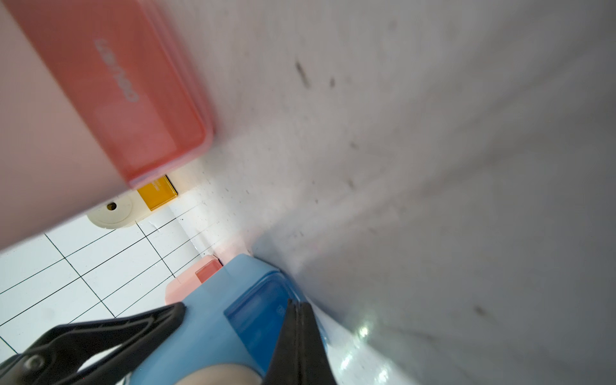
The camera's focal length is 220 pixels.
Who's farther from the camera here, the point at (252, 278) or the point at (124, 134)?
point at (252, 278)

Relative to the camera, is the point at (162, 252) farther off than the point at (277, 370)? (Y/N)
Y

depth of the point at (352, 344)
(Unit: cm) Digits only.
9.4

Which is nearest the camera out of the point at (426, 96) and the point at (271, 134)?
point at (426, 96)

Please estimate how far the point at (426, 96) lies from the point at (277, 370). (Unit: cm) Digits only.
7.2

